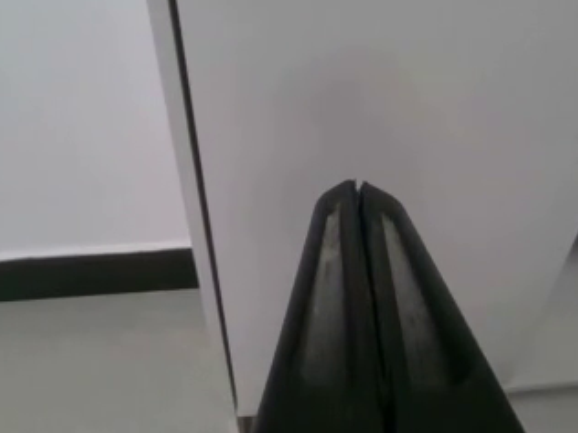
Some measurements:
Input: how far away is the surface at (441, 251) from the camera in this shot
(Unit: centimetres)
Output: 36.2
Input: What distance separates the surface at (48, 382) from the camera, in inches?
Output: 26.6
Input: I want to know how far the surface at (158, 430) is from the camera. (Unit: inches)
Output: 25.0
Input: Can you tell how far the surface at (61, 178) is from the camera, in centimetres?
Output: 64.2
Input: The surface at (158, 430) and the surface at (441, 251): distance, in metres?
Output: 0.413
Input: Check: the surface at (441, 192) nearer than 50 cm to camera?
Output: Yes
